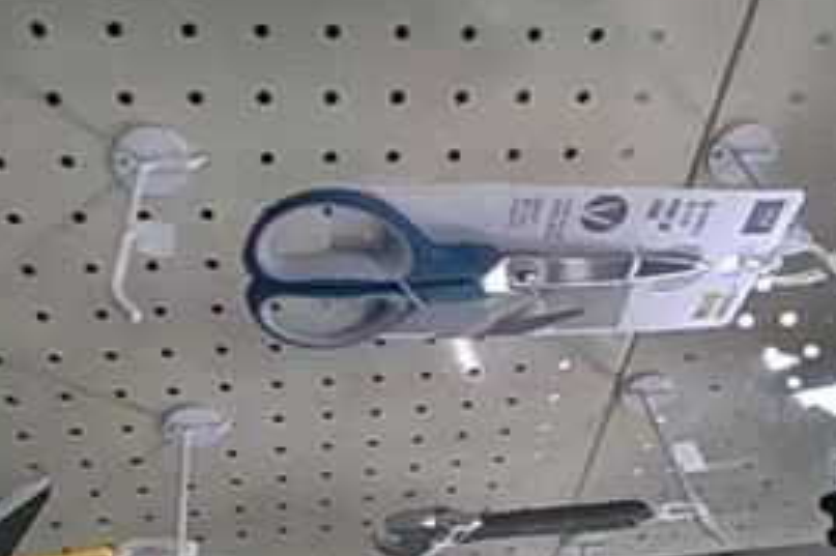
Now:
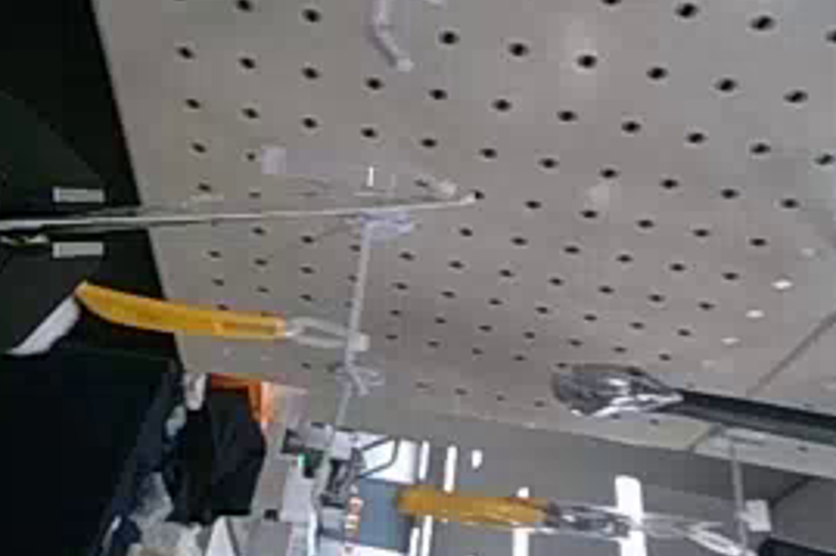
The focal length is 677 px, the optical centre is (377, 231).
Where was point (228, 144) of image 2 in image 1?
[39, 390]
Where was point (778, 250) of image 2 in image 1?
[539, 370]
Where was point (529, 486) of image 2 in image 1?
out of view
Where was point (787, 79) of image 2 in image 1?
hidden
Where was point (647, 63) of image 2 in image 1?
hidden
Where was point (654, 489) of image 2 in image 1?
out of view
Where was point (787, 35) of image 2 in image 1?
hidden
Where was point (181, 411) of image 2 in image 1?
out of view
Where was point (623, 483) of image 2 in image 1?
out of view
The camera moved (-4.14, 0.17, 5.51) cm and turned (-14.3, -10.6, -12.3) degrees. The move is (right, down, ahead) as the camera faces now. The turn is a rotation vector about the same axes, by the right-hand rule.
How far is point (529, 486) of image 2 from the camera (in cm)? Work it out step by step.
Same point in image 1: out of view, so can't triangulate
Depth ~ 377.8 cm
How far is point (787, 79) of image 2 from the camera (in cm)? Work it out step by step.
Same point in image 1: hidden, so can't triangulate
Depth ~ 26.9 cm
